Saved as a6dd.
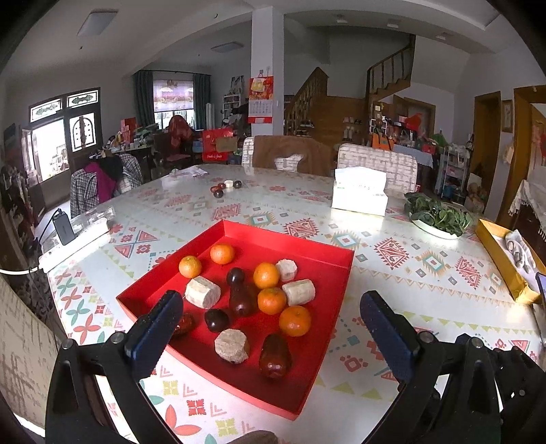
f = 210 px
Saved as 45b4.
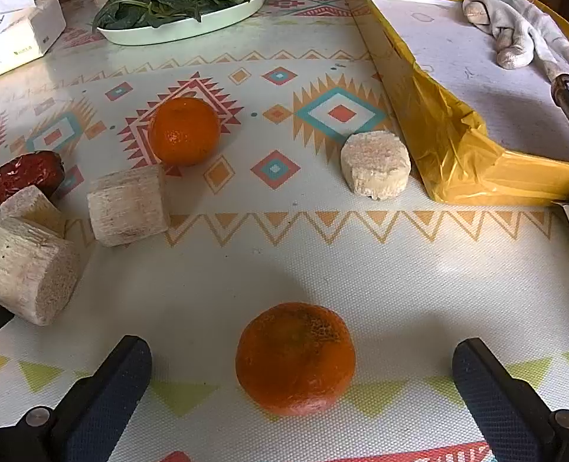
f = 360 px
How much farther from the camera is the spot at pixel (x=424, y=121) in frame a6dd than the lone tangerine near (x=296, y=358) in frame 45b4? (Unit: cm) 307.5 centimetres.
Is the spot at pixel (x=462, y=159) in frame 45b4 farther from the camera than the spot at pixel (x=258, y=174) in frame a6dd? No.
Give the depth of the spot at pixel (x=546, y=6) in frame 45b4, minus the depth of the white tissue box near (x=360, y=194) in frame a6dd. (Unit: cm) -20.6 centimetres.
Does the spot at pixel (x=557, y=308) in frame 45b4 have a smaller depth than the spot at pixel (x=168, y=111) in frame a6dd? Yes.
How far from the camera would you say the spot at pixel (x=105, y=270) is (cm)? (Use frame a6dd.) 28.4 centimetres.
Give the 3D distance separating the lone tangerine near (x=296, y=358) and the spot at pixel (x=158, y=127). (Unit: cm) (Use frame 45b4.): 11.9 centimetres.
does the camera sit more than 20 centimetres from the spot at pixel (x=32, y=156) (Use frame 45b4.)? No.
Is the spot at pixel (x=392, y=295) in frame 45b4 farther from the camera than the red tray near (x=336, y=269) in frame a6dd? No.
